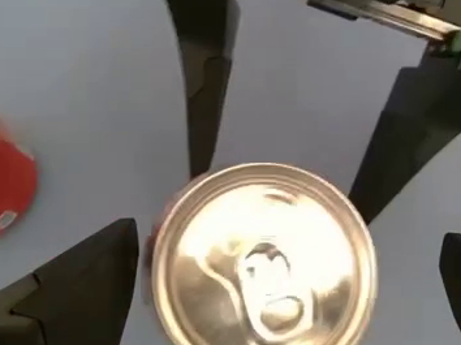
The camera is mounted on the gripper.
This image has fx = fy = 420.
TCP aim correction toward the silver cola can seen at 262,332 = left by 10 mm / down by 10 mm
